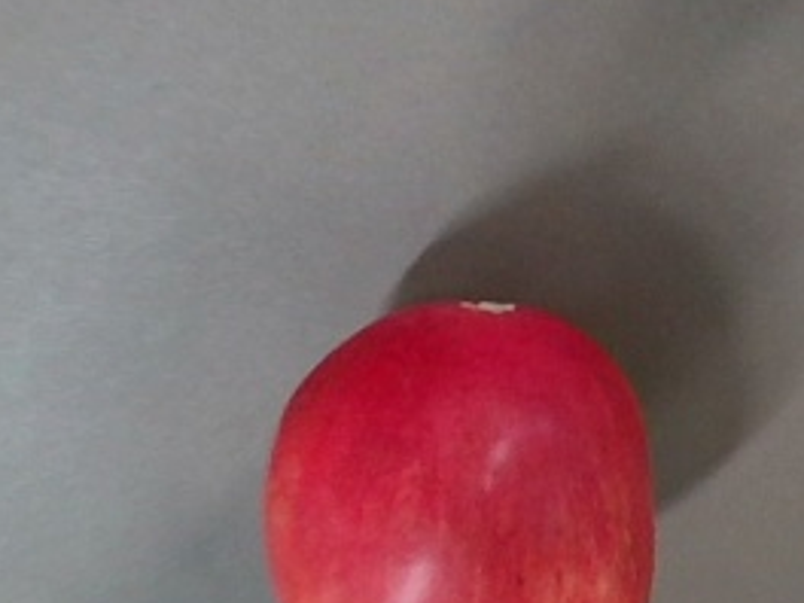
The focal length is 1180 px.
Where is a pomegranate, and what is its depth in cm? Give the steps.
Position in the image: (461, 491)
Edges: (266, 532), (653, 532)
Apparent size = 653 - 266 = 387 px
True size: about 6.7 cm
Depth = focal length * true size / apparent size = 1180 * 6.7 / 387 = 20.4 cm
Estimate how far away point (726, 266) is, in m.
0.24
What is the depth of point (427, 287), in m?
0.25
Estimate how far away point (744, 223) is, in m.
0.24
